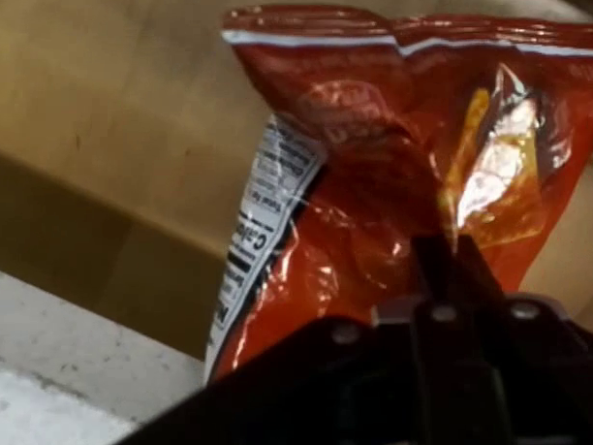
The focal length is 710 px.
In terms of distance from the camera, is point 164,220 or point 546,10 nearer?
point 546,10

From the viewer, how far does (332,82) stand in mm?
160

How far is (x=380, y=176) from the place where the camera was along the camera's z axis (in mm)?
165

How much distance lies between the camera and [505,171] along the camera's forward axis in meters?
0.163

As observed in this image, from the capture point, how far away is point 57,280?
0.339m

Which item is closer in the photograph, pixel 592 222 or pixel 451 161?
pixel 451 161

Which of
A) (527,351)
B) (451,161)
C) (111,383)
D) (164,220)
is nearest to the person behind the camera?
(527,351)

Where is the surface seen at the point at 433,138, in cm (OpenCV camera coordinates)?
(3.1, -1.9, 15.8)

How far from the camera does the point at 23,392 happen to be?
174mm

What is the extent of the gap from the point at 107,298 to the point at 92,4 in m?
0.135

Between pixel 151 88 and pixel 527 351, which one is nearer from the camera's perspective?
pixel 527 351

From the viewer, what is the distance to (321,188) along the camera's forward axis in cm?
17.1

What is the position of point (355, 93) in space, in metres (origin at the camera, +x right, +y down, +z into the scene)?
(0.013, -0.029, 0.160)

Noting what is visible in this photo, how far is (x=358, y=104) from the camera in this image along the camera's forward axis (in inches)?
6.28

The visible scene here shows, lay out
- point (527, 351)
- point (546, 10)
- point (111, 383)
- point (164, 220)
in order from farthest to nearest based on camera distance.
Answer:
1. point (164, 220)
2. point (546, 10)
3. point (111, 383)
4. point (527, 351)

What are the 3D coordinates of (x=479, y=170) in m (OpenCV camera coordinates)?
(0.042, -0.012, 0.161)

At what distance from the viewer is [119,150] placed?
313 millimetres

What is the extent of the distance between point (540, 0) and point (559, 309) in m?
0.187

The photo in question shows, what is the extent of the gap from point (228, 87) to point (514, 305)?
19.8cm

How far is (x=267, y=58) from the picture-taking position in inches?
6.35

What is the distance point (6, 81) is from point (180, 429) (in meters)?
0.248

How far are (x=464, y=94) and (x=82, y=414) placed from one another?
0.119 m

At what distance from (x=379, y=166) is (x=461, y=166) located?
19 millimetres
